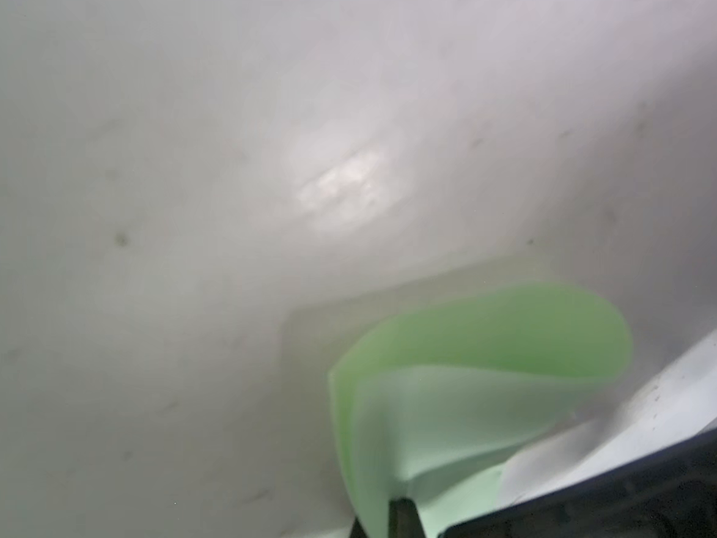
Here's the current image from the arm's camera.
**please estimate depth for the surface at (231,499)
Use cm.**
7.4 cm.

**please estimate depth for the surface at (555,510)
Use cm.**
10.6 cm.

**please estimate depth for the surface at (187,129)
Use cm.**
3.9 cm.

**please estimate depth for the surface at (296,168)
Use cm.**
4.4 cm.

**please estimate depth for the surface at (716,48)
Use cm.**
5.7 cm.

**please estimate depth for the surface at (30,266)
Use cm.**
4.0 cm.

